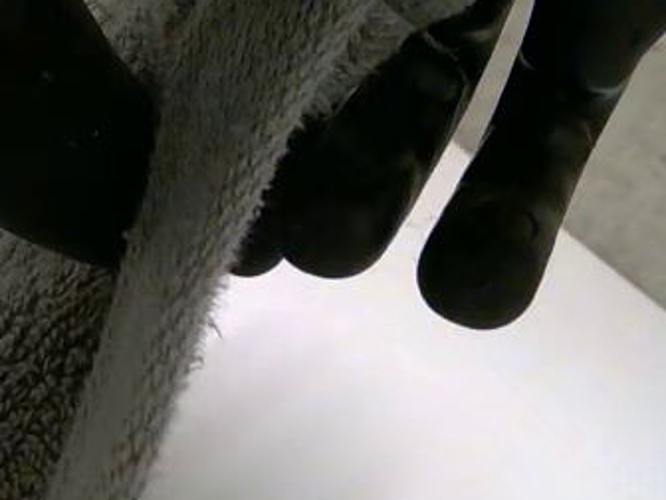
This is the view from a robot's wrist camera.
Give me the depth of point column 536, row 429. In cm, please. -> 40.2
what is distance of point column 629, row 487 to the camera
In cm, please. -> 40.1
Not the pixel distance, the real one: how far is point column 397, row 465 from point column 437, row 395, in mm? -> 64
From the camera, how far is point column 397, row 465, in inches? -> 12.8
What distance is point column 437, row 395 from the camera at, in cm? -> 38.3
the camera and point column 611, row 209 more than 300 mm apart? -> yes
